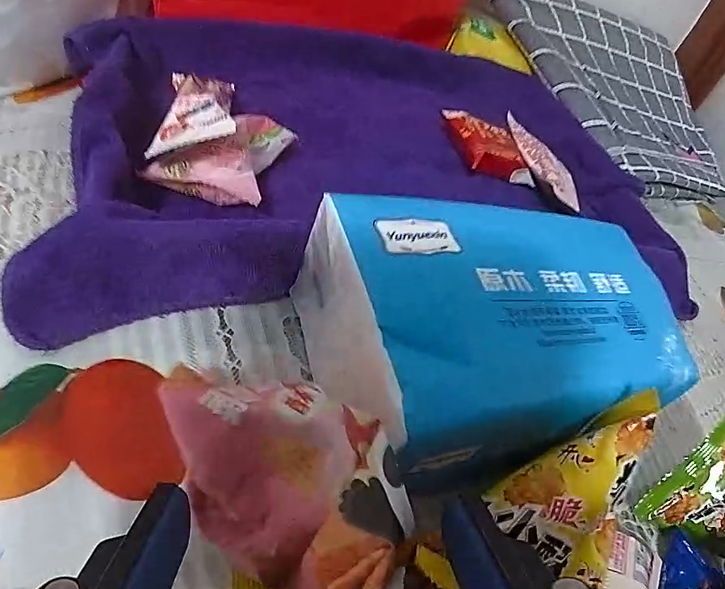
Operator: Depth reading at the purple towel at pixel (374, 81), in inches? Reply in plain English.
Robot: 13.3in or so.
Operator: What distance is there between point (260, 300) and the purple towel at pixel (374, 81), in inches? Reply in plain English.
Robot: The distance is about 8.7in.
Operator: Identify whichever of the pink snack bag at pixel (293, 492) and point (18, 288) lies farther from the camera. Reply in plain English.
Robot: That's point (18, 288).
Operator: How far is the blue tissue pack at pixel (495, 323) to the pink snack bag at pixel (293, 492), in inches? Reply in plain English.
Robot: They're about 3.0in apart.
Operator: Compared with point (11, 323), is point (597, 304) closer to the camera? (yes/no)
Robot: No
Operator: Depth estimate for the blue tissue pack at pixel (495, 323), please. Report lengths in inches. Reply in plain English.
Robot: Depth: 5.7in.
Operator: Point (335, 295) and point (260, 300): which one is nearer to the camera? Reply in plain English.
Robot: Point (335, 295) is nearer the lens.
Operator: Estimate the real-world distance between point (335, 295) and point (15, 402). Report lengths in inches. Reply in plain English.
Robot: The distance is about 4.5in.
